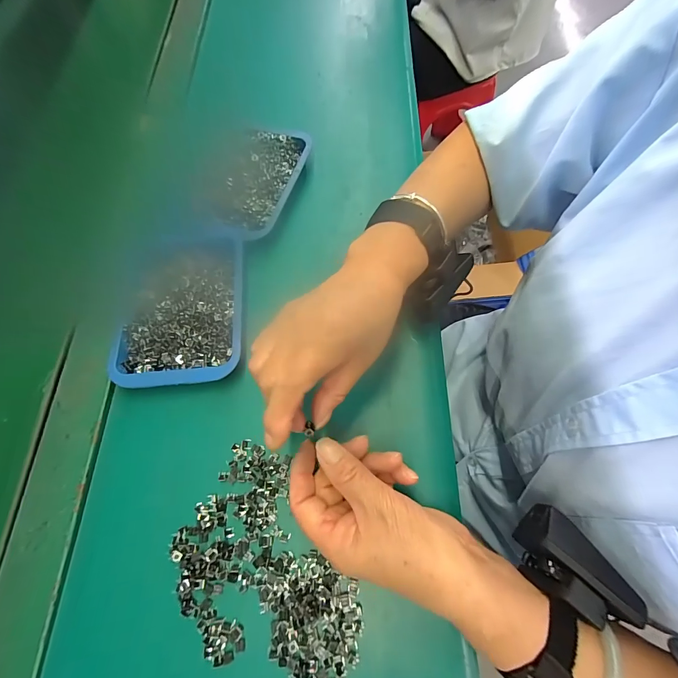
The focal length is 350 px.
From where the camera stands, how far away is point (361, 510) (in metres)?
0.207

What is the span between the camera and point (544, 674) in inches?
7.28

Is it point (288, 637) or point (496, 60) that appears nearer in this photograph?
point (288, 637)

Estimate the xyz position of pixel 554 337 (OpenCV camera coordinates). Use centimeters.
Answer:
(15.1, -0.1, 24.6)

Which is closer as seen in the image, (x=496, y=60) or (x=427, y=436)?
(x=427, y=436)

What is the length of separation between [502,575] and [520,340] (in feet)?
0.532

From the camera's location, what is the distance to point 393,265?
0.253 metres

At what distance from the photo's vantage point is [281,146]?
1.280 feet

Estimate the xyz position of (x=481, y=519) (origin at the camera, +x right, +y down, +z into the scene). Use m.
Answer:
(0.158, 0.200, 0.390)

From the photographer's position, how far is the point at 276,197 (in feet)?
1.213

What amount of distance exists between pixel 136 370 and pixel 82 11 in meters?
1.207

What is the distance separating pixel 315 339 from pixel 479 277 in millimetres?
882

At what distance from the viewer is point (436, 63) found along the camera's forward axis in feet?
2.919

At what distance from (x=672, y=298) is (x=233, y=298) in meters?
0.310

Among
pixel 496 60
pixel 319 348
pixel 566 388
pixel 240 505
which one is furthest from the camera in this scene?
pixel 496 60

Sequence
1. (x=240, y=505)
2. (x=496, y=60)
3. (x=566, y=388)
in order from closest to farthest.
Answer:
(x=566, y=388)
(x=240, y=505)
(x=496, y=60)

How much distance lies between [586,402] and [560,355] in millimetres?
39

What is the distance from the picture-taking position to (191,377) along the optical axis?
0.302 m

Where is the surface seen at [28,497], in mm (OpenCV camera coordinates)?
(-254, 129, 286)

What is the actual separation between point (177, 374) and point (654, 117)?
14.34 inches

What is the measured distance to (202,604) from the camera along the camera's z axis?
0.256 meters

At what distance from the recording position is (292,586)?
25.3 cm
